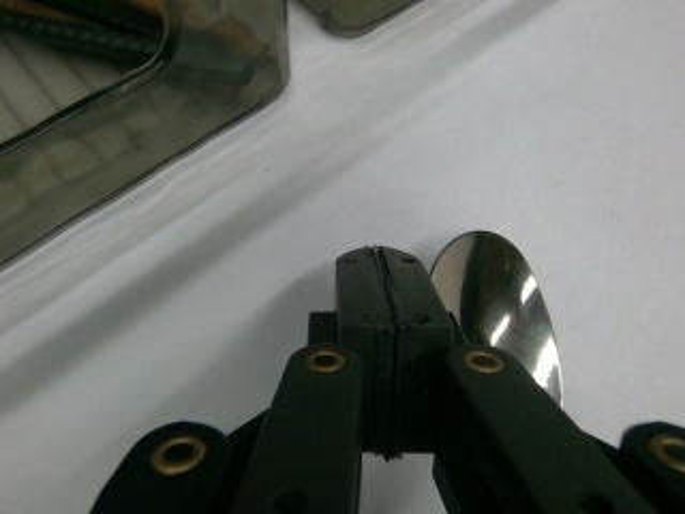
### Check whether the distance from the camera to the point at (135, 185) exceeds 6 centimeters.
yes

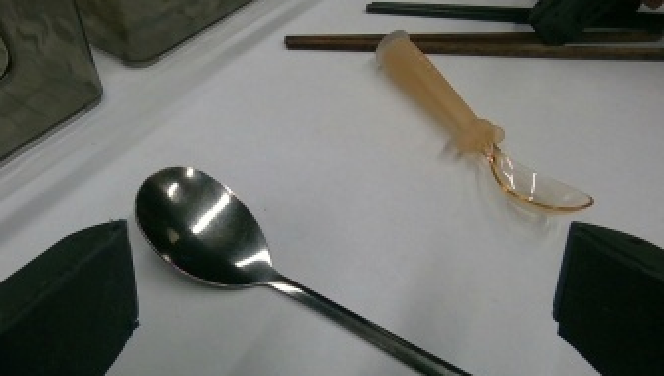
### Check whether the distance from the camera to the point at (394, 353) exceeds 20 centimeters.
no

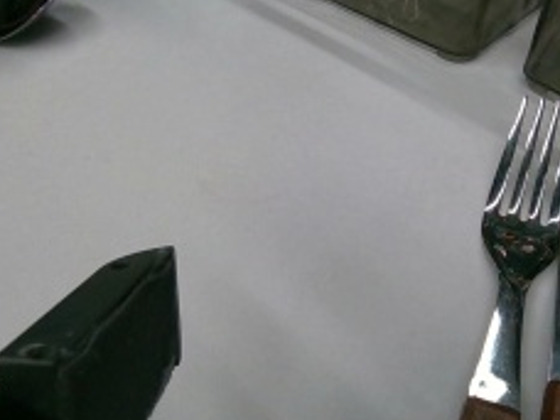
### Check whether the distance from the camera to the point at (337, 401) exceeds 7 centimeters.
yes

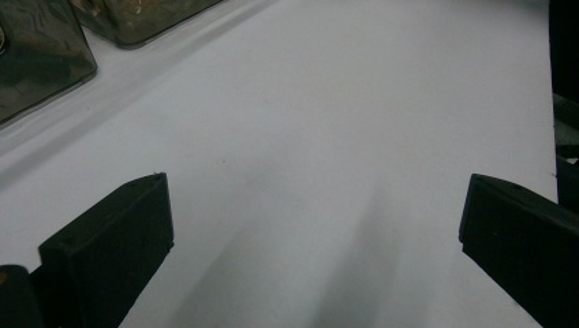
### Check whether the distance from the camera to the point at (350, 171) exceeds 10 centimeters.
yes

